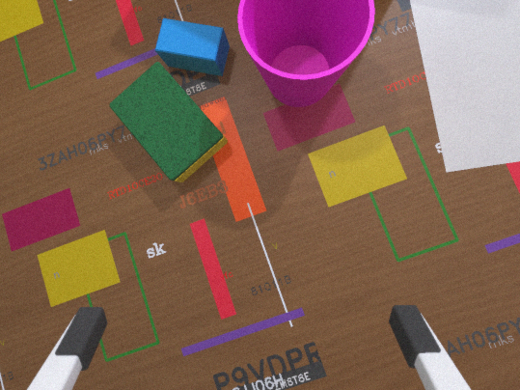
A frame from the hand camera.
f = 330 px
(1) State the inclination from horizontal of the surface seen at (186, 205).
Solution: 0°
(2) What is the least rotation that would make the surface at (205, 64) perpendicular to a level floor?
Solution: 1°
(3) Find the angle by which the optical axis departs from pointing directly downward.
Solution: 5°
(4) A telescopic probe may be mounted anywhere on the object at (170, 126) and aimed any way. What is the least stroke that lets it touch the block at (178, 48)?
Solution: 0.007 m
